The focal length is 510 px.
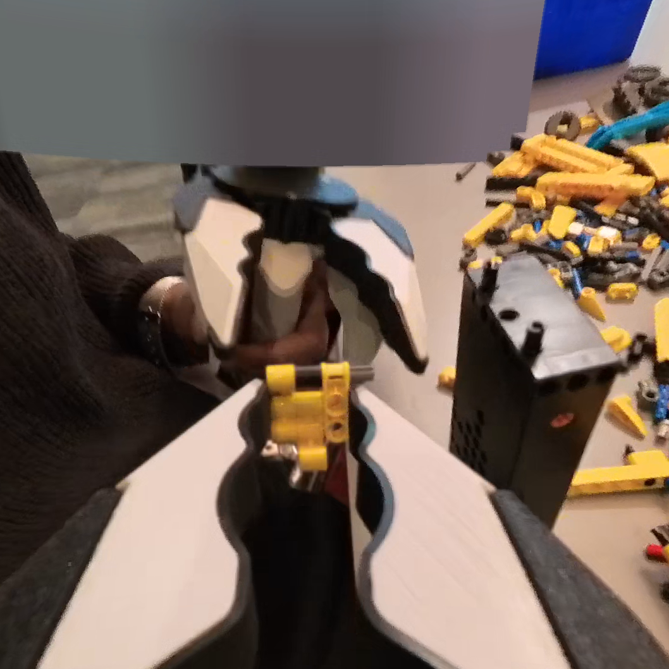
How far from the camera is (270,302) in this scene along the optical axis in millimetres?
264

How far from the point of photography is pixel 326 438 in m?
0.148

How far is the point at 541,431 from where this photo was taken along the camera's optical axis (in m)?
0.153

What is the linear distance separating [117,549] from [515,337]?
0.393 ft

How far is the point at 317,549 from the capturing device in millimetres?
222

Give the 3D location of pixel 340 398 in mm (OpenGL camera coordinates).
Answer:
(1, -20, -147)

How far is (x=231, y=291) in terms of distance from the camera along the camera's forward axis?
0.171 m

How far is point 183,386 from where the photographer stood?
0.336 m

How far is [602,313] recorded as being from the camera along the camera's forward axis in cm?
30.9

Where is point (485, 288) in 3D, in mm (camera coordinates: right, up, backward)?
(48, 12, -171)

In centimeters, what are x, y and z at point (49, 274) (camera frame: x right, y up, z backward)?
(-14.8, 2.8, -26.9)

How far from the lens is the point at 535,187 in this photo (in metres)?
0.436

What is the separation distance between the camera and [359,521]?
222 mm
